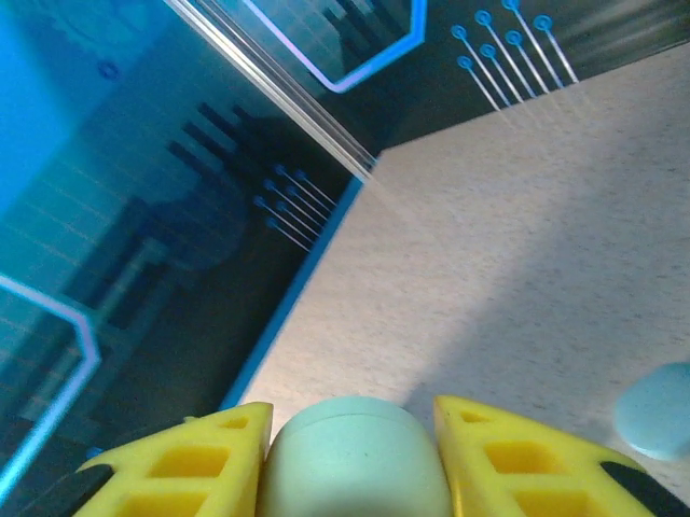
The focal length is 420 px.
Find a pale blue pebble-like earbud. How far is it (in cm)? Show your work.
Position in the image: (661, 411)
Endpoints: (651, 372), (651, 457)
Size in the image = 457 - 372 = 85 px
Real size ≈ 4.8 cm
Depth = focal length × real size / size in the image = 420 × 4.8 / 85 = 23.7 cm
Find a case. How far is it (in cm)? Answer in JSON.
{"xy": [357, 465], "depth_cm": 7.2}
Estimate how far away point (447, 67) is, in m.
0.575
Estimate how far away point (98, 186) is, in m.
0.613
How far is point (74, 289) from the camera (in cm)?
59.6
